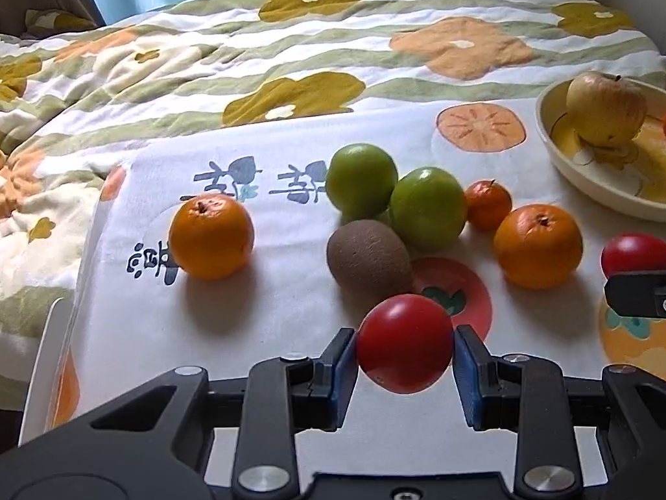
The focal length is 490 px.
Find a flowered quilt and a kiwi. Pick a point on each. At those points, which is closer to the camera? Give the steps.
Flowered quilt: at (13, 132), depth ≈ 77.1 cm
Kiwi: at (369, 264), depth ≈ 29.1 cm
Depths: 29.1 < 77.1
Closer: kiwi
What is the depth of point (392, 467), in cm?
23.4
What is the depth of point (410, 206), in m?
0.315
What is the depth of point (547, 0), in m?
1.150
